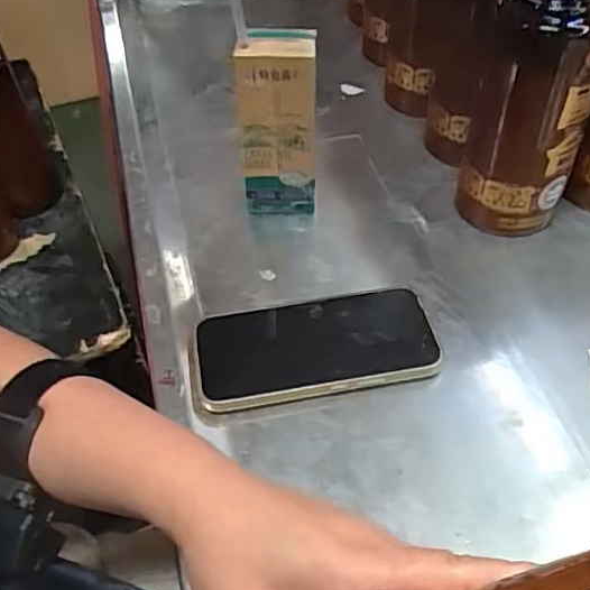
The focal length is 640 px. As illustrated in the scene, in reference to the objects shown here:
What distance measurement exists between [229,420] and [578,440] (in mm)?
213

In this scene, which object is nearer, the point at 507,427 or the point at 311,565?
the point at 311,565

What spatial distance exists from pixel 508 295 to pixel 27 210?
21.15 inches

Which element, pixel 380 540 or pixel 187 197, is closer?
pixel 380 540

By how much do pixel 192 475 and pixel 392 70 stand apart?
1.490ft

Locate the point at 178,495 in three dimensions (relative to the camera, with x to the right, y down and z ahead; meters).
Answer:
(-0.051, 0.088, 0.276)

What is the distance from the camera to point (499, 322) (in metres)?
0.44

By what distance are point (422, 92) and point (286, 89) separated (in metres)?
0.20

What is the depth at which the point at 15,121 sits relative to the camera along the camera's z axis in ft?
2.31

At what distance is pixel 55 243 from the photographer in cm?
71.0

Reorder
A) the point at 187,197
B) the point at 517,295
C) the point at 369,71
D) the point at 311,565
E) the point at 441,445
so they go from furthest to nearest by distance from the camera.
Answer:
the point at 369,71 → the point at 187,197 → the point at 517,295 → the point at 441,445 → the point at 311,565

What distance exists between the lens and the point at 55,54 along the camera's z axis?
167.2cm

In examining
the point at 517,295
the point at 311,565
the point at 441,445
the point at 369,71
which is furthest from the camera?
the point at 369,71

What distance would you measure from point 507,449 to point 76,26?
155.4 centimetres

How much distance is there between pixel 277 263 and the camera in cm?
49.5

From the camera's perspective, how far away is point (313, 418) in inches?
15.66

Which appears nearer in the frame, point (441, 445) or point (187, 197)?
point (441, 445)

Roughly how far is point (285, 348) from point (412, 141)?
27.0cm

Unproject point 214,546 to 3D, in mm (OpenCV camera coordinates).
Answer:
(-33, 104, 257)

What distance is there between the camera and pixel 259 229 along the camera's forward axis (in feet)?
1.72

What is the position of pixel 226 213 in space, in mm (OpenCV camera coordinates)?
(-56, -65, 536)

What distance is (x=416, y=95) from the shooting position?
606mm

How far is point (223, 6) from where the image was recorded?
76.0cm
